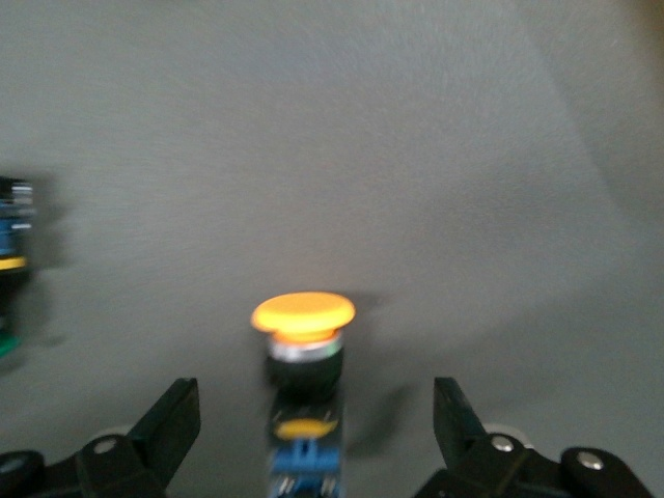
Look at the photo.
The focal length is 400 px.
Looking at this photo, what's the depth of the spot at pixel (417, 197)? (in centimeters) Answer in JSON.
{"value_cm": 16.7}
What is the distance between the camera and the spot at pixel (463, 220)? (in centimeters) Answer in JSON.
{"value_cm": 16.8}
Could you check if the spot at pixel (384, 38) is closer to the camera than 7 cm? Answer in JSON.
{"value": false}
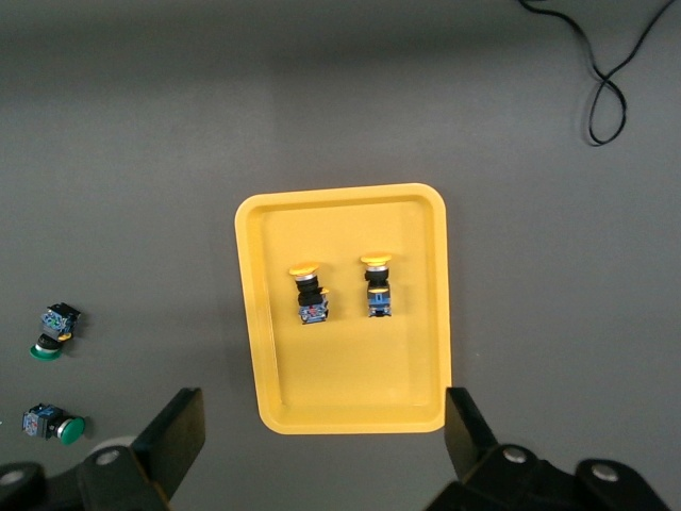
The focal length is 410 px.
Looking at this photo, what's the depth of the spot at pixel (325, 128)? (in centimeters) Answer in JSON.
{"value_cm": 52.3}
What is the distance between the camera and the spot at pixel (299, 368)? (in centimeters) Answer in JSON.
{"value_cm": 58.7}
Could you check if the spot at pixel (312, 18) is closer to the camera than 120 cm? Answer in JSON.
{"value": true}
